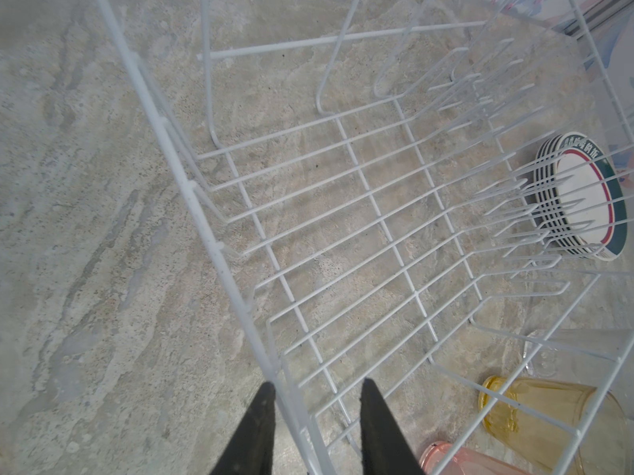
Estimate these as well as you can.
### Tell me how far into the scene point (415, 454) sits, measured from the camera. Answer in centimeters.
25.1 cm

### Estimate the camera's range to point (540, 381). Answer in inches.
10.3 in

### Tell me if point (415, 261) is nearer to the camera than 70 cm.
yes

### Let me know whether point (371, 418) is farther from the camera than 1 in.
yes

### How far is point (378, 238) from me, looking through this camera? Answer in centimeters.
27.9 cm

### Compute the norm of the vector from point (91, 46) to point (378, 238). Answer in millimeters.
284 mm

